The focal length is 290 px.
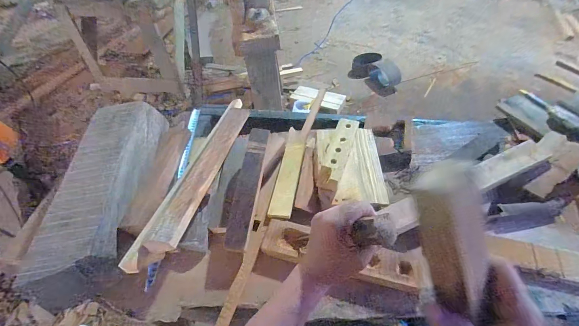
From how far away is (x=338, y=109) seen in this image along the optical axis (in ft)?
6.049

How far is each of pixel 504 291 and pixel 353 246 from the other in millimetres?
143

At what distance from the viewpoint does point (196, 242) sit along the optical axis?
501 mm

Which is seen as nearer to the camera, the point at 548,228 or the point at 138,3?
the point at 548,228

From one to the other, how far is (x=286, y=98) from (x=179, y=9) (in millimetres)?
1036

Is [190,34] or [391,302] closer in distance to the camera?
[391,302]

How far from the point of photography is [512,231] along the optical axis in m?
0.487

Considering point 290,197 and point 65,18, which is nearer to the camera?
point 290,197

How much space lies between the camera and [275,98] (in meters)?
1.716

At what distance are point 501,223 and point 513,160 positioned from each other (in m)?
0.125

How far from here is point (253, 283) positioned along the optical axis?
0.460 metres

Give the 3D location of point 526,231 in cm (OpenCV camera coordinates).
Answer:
(40.1, 11.6, 48.5)

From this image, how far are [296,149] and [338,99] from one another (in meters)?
1.318

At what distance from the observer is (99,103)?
2.411 meters

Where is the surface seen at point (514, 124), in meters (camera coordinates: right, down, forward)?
(0.516, -0.088, 0.660)

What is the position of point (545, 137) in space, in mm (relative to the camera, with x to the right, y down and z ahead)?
(521, -51, 585)

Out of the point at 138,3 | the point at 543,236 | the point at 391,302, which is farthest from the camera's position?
the point at 138,3

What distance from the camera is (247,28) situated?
56.14 inches

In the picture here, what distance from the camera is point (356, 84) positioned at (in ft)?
6.829

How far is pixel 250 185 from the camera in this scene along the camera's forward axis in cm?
52.7

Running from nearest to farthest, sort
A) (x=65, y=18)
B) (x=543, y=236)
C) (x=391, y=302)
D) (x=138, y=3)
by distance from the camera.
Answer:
(x=391, y=302), (x=543, y=236), (x=138, y=3), (x=65, y=18)

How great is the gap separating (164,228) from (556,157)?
2.387 feet

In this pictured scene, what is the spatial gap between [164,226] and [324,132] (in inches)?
14.77
